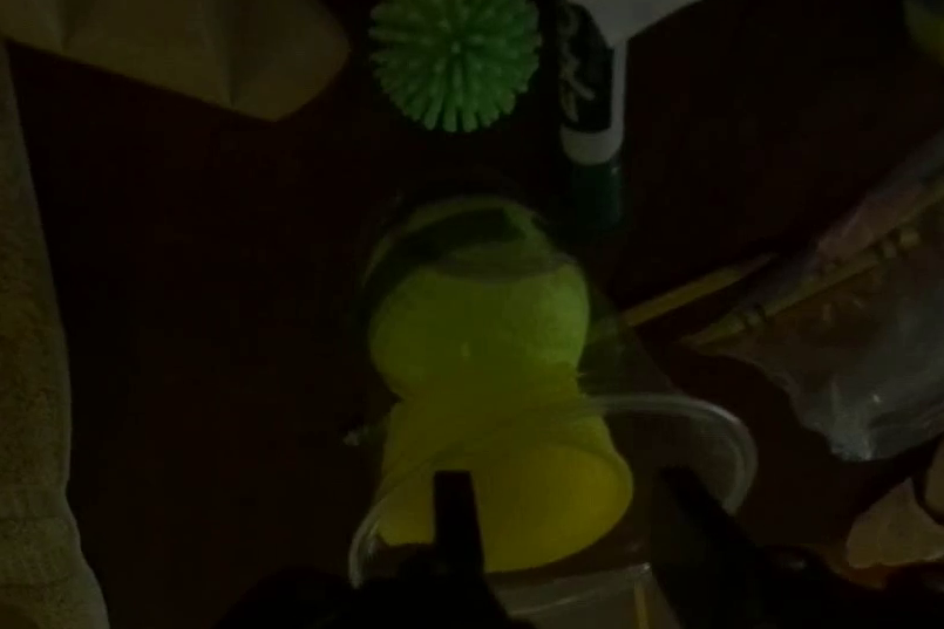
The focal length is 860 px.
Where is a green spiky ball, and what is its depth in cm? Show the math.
Position in the image: (452, 26)
Edges: (373, 56), (537, 56)
Apparent span = 537 − 373 = 164 px
Real span ≈ 3.6 cm
Depth = focal length × real span ÷ apparent span = 860 × 3.6 ÷ 164 = 18.9 cm
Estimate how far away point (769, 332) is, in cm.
33.3
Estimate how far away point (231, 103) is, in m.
0.19
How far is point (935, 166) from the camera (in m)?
0.29
